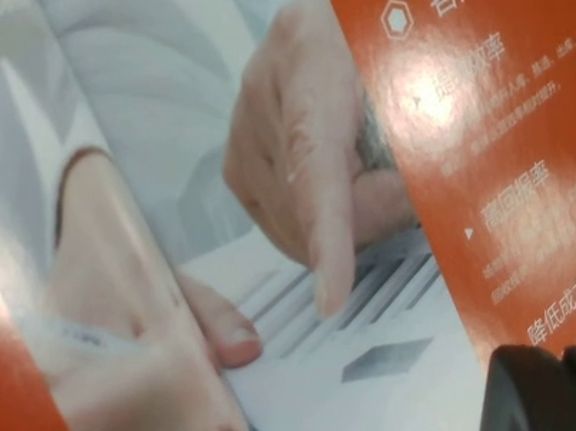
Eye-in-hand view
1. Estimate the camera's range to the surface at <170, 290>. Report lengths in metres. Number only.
0.141
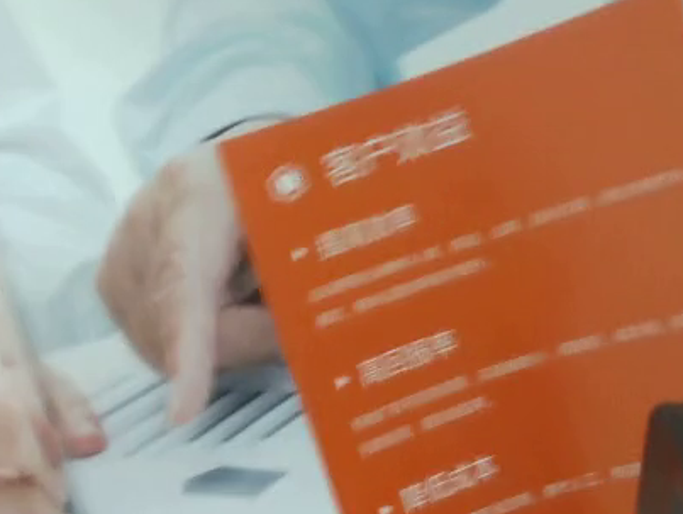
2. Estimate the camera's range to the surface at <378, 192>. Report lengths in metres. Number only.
0.247
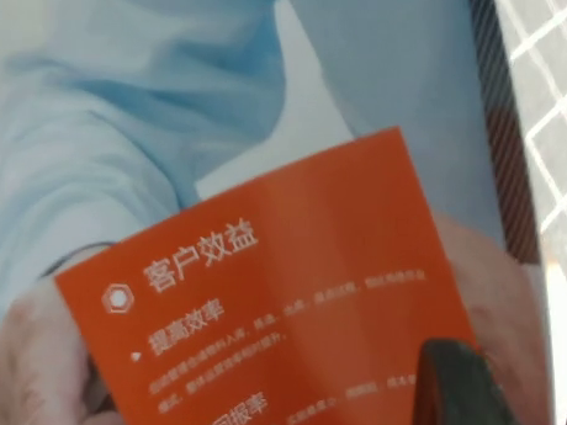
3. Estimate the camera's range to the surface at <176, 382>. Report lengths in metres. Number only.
0.206
